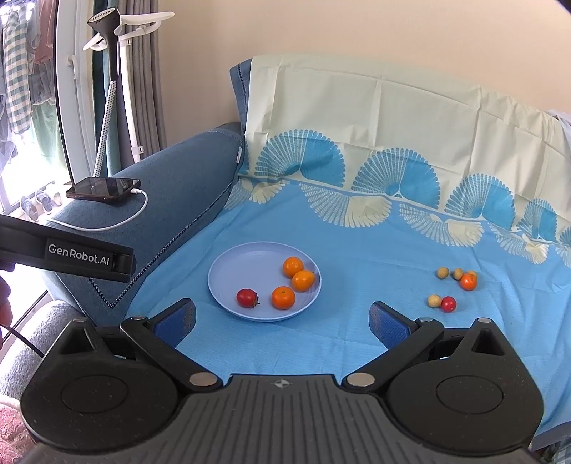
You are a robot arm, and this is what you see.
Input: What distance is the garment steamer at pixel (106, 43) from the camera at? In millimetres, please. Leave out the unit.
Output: 519
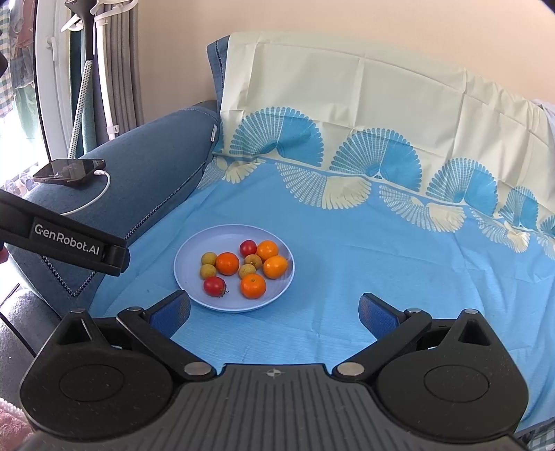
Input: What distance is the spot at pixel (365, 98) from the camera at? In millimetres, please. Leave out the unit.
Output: 598
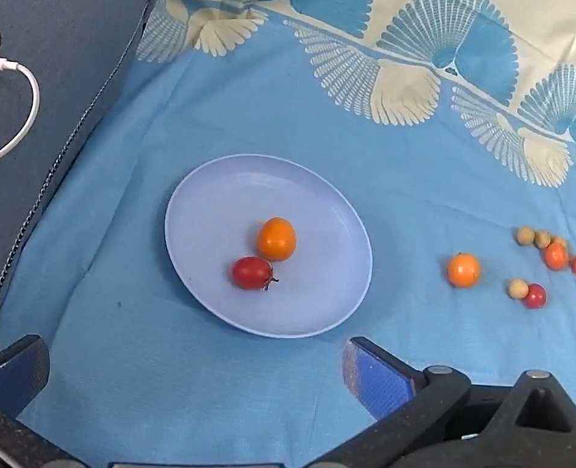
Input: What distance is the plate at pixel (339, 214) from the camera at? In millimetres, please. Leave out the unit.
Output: 450
